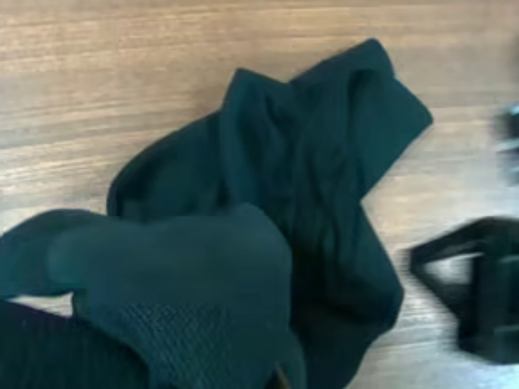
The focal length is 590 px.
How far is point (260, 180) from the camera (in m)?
0.392
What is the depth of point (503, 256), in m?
0.265
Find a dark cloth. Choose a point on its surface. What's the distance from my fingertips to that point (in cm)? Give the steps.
Where the fingertips would meet: pixel (229, 373), depth ~ 9.5 cm
Dark cloth: pixel (292, 150), depth ~ 40.4 cm
Ahead = object depth - fingertip depth = 40.4 - 9.5 = 30.9 cm
Right of the fingertips ~ 4.0 cm
Down from the fingertips ~ -4.5 cm
Straight-line distance = sqrt(ahead**2 + right**2 + down**2) = sqrt(30.9**2 + 4.0**2 + (-4.5)**2) = 31.5 cm
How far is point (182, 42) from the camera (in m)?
0.437
